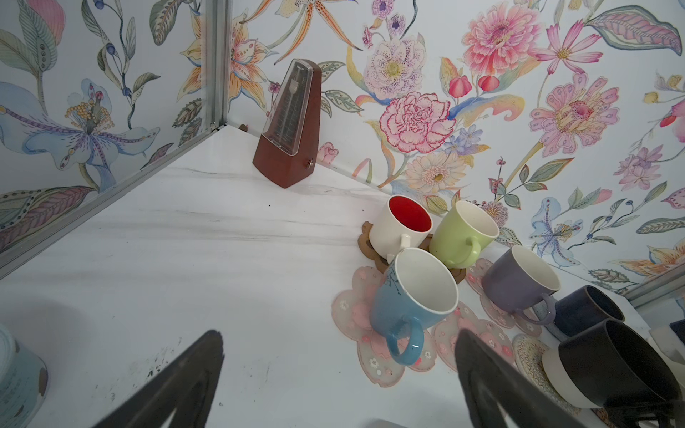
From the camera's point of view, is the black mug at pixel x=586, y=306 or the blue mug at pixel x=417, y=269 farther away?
The black mug

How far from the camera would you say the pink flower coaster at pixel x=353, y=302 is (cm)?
34.8 cm

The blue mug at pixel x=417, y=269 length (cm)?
11.4 cm

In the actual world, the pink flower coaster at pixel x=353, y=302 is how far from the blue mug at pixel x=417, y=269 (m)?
0.102 m

